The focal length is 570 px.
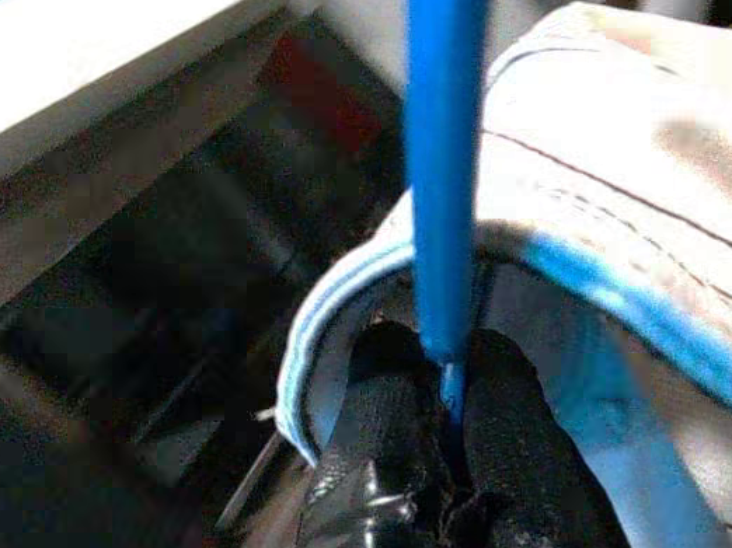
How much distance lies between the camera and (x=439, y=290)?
0.221 feet

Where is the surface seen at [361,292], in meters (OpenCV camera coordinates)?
(-0.001, 0.003, 0.082)

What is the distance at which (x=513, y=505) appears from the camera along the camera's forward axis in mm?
60

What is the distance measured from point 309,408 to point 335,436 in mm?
30

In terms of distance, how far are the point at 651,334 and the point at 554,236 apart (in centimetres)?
1.6

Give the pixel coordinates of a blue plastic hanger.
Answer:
[445, 160]

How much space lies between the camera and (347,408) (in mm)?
73

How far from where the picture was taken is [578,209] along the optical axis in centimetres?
7.1

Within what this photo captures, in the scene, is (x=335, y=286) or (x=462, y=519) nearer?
(x=462, y=519)

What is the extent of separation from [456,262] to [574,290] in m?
0.02

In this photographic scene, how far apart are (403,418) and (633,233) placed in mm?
37

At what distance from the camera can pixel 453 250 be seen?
6.3cm

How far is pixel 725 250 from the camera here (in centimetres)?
8.2

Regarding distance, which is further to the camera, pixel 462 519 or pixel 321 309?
pixel 321 309

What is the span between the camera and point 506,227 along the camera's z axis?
0.07m

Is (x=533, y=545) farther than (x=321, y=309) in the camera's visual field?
No

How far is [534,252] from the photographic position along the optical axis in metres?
0.07

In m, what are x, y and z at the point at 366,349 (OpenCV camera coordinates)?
(0.000, 0.011, 0.084)
